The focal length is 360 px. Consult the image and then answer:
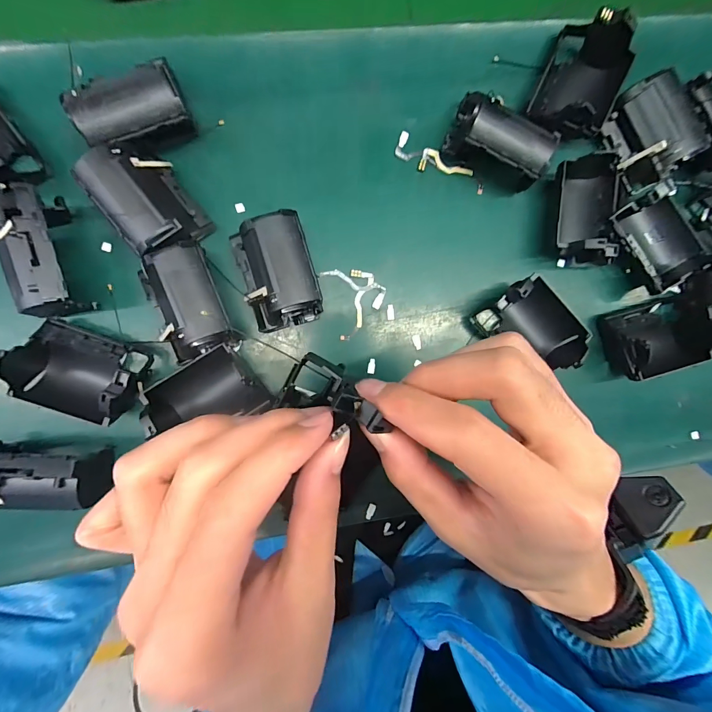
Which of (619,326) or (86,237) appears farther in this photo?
(619,326)

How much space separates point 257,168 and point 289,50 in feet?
0.280

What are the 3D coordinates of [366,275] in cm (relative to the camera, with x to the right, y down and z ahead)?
(0.8, -6.1, 27.3)

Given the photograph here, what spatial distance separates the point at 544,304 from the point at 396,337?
112 mm

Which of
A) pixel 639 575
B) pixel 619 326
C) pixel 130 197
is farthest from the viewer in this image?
pixel 619 326

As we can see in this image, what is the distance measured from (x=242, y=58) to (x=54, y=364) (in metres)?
0.252

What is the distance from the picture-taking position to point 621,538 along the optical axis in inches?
8.34

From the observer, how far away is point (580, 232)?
11.04 inches

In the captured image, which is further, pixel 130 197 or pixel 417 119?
pixel 417 119

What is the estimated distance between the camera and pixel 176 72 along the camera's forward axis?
0.814 ft

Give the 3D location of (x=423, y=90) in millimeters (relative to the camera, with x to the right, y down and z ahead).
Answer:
(50, -197, 268)

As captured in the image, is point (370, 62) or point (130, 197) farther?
point (370, 62)

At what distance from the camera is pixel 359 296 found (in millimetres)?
274

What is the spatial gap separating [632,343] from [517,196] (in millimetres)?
141

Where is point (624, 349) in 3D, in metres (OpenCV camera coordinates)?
(0.203, -0.005, 0.274)

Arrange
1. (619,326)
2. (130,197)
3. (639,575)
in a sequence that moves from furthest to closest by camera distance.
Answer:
(619,326) → (639,575) → (130,197)

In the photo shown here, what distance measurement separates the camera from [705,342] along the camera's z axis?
274 millimetres

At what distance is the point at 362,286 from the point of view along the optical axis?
0.901 ft

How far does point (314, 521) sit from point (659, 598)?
26.6 centimetres

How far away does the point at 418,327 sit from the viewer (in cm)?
28.1

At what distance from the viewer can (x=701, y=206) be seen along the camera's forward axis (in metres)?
0.299

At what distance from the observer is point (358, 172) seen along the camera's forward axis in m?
0.274

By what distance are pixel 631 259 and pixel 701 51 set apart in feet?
0.727
